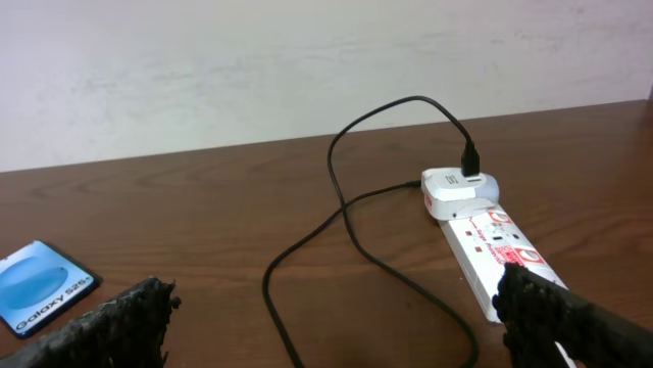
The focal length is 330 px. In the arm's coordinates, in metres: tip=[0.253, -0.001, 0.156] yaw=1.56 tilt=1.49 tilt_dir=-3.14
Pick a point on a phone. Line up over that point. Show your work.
Phone: at (46, 281)
Spot straight below the gripper: below the image
Offset right in the image ≈ -0.317 m
Offset up in the image ≈ 0.184 m
Image right, in the arm's axes = (cos(yaw), sin(yaw)) = (cos(1.56), sin(1.56)) = (0.011, 1.000)
Image up, in the arm's axes = (-sin(yaw), cos(yaw)) = (-1.000, 0.011)
Move = offset right * image right + offset up * image up = -0.317 * (0.011, 1.000) + 0.184 * (-1.000, 0.011) = (-0.187, -0.315) m
New position = tip + move = (0.253, -0.001) + (-0.187, -0.315) = (0.066, -0.316) m
Length of the move = sqrt((-0.187)^2 + (-0.315)^2) = 0.366 m
Lined up already (within 0.02 m)? 0.366 >= 0.02, so no
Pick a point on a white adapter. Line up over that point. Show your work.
White adapter: at (461, 195)
Spot straight below the gripper: below the image
Offset right in the image ≈ 0.120 m
Offset up in the image ≈ 0.207 m
Image right, in the arm's axes = (cos(yaw), sin(yaw)) = (cos(1.56), sin(1.56)) = (0.011, 1.000)
Image up, in the arm's axes = (-sin(yaw), cos(yaw)) = (-1.000, 0.011)
Move = offset right * image right + offset up * image up = 0.120 * (0.011, 1.000) + 0.207 * (-1.000, 0.011) = (-0.206, 0.122) m
New position = tip + move = (0.253, -0.001) + (-0.206, 0.122) = (0.047, 0.121) m
Length of the move = sqrt((-0.206)^2 + 0.122^2) = 0.239 m
Lined up already (within 0.02 m)? 0.239 >= 0.02, so no
